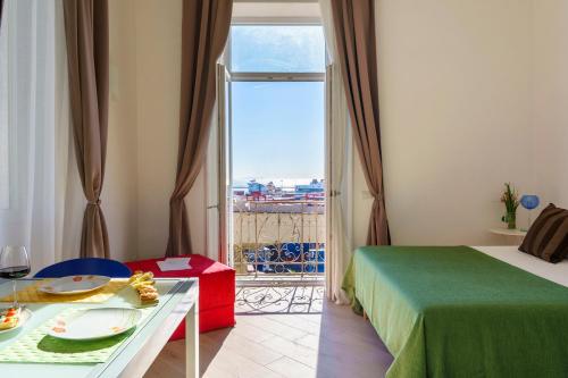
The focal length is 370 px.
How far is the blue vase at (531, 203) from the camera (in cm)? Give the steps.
Edge pixels: (519, 202), (540, 202)
Real size: about 17.6 cm
Size in pixels = 540 - 519 = 21 px
Distance from the camera = focal length * real size / size in pixels = 370 * 17.6 / 21 = 310.1 cm
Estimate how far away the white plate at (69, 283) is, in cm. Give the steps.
Edge pixels: (37, 287), (108, 282)
Real size: about 27.3 cm
Size in pixels = sqrt((108 - 37)^2 + (287 - 282)^2) = 71 px
Distance from the camera = focal length * real size / size in pixels = 370 * 27.3 / 71 = 142.3 cm
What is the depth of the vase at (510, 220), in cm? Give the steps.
Edge pixels: (510, 212), (510, 229)
Real size: about 15.5 cm
Size in pixels = 229 - 212 = 17 px
Distance from the camera = focal length * real size / size in pixels = 370 * 15.5 / 17 = 337.4 cm
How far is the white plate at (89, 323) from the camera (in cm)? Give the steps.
Edge pixels: (48, 327), (140, 320)
Real size: about 26.6 cm
Size in pixels = sqrt((140 - 48)^2 + (327 - 320)^2) = 92 px
Distance from the camera = focal length * real size / size in pixels = 370 * 26.6 / 92 = 107.0 cm
